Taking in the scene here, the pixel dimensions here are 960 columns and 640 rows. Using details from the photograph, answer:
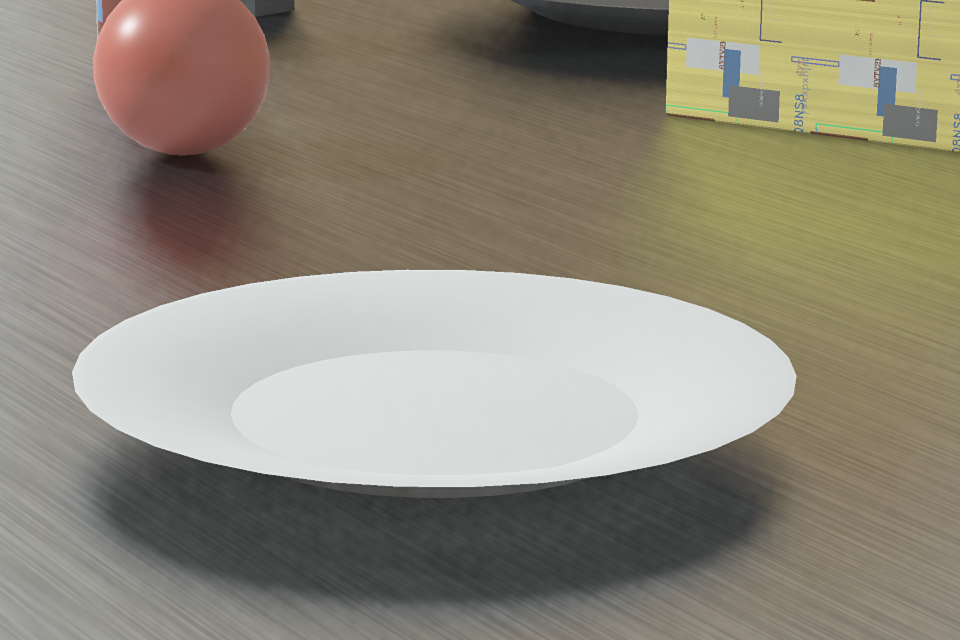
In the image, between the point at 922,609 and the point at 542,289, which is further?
the point at 542,289

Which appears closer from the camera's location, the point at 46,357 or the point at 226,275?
the point at 46,357

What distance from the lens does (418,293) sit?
0.793 metres

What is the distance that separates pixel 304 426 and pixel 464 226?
0.232m

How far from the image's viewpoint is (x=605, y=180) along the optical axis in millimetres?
992

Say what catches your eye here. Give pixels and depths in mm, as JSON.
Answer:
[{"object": "ball", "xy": [181, 72], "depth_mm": 986}]

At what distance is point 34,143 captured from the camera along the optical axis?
3.418 ft

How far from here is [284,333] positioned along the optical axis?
76.6cm

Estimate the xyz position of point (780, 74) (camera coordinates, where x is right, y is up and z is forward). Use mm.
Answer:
(120, 98, 1073)

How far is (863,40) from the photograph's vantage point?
41.41 inches

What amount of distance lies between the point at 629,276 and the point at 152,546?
273 millimetres

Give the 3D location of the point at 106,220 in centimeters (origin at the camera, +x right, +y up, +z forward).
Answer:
(-12.9, 3.4, 92.7)

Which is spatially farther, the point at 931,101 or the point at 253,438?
the point at 931,101

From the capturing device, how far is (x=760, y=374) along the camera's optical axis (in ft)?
2.346

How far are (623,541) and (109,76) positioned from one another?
42.3cm

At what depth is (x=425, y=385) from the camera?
739 millimetres

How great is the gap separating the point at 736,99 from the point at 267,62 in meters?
0.197

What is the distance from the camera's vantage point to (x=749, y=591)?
608 millimetres
